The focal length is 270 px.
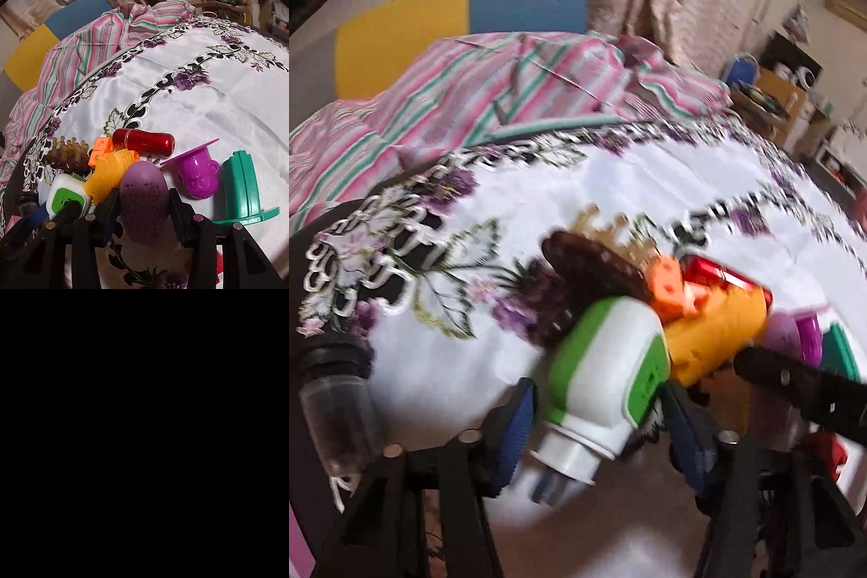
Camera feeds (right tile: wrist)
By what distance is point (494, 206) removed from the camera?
206 mm

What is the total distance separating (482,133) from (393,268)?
1.162 ft

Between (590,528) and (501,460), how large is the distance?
7.2 centimetres

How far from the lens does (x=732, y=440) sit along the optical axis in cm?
6.3

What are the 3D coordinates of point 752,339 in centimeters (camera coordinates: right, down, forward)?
(9.3, 2.6, 12.3)

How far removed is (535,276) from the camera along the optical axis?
6.72 inches

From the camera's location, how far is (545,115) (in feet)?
1.32

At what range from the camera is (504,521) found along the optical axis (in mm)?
90

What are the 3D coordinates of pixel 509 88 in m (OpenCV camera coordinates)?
(-0.129, -0.362, 0.382)

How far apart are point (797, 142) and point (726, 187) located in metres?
2.34

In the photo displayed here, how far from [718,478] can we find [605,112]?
49.4cm

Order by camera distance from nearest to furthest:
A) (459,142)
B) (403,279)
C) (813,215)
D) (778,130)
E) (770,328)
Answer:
(770,328), (403,279), (813,215), (459,142), (778,130)

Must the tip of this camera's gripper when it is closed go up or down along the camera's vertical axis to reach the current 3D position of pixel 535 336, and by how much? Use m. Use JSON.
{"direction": "up", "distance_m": 0.019}

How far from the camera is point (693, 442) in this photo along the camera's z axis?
68 mm

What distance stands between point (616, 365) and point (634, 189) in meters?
0.20

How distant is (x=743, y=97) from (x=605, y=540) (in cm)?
184.9

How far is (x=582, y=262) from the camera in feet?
0.39

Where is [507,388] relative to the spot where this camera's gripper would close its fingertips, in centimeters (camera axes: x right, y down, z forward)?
(-4.5, 0.4, 0.2)

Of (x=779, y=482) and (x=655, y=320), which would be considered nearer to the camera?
(x=779, y=482)

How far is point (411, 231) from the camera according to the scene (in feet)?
0.58

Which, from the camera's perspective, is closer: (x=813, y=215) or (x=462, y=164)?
(x=462, y=164)

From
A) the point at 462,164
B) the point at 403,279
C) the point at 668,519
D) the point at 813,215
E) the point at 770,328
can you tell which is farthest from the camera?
the point at 813,215

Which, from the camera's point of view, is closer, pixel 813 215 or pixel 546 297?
pixel 546 297

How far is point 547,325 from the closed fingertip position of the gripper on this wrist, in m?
0.04

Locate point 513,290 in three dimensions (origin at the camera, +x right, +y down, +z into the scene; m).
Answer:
(-0.039, 0.001, 0.163)

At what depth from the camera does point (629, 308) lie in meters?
0.11

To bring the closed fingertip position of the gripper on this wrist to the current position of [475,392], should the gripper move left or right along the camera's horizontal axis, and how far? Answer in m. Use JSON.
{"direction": "left", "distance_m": 0.062}
